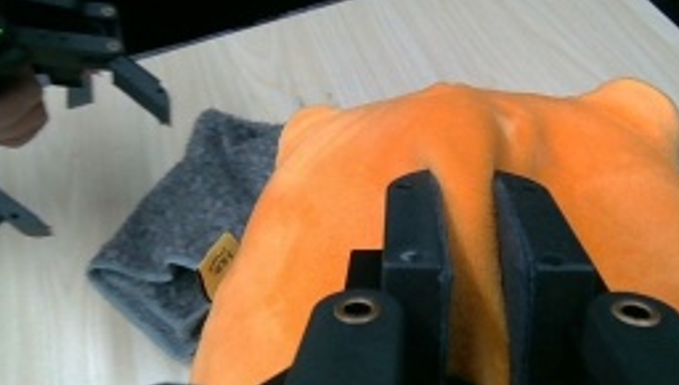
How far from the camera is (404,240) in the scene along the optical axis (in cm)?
7.6

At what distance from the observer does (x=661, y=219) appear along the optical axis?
0.294ft

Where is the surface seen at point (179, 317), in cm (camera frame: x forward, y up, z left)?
(38.0, -7.8, 10.0)

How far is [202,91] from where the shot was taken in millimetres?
512

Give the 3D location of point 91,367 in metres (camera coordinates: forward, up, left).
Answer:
(0.380, -0.108, 0.152)

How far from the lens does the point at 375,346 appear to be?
0.202ft

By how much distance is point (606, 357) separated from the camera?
0.197ft

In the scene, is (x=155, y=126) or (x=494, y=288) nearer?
(x=494, y=288)

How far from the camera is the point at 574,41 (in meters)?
0.490

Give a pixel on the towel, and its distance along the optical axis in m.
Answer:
(181, 237), 0.355 m

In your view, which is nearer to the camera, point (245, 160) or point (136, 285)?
point (136, 285)

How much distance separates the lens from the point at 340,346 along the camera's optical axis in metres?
0.062

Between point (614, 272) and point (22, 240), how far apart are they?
45.1 cm

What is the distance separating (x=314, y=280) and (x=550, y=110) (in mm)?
64

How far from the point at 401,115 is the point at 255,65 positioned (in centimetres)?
43.0

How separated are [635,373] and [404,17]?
51.7cm

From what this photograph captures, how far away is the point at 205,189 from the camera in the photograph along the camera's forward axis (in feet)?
1.249

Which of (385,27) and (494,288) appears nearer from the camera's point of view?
(494,288)
